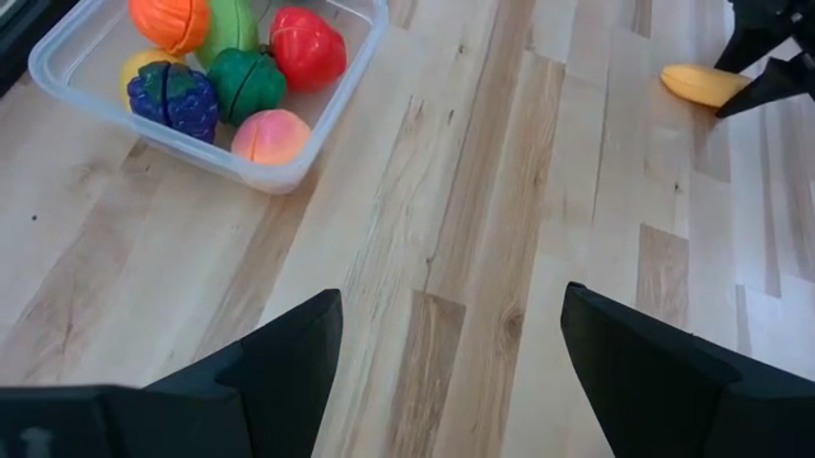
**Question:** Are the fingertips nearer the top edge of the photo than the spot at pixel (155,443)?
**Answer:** yes

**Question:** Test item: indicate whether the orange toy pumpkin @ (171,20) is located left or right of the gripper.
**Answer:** left

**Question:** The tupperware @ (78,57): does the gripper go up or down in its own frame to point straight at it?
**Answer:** up

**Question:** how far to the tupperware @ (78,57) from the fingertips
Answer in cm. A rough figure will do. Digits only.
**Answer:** 28

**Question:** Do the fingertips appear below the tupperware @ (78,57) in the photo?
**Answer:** yes

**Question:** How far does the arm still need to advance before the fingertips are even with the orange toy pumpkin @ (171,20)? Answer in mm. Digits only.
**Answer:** 191

